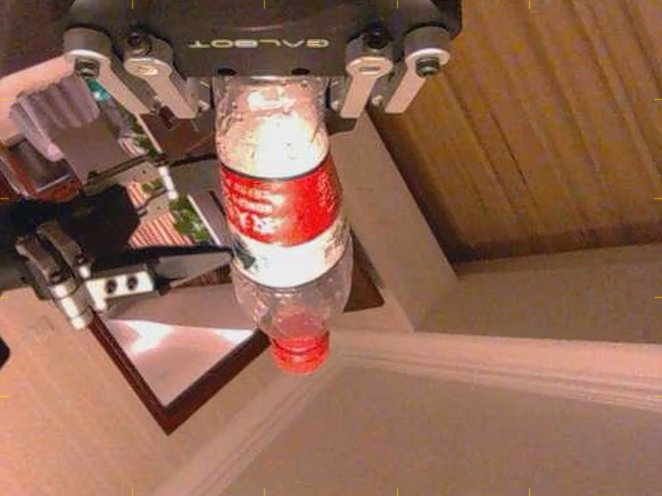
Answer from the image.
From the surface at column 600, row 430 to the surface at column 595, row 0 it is 154 cm.
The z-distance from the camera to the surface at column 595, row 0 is 190 cm.
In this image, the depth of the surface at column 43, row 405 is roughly 211 cm.
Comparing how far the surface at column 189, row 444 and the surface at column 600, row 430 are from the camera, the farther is the surface at column 189, row 444.
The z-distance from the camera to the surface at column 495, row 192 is 270 cm.
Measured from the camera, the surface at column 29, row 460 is 204 cm away.
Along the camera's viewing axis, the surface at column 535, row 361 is 206 cm out.
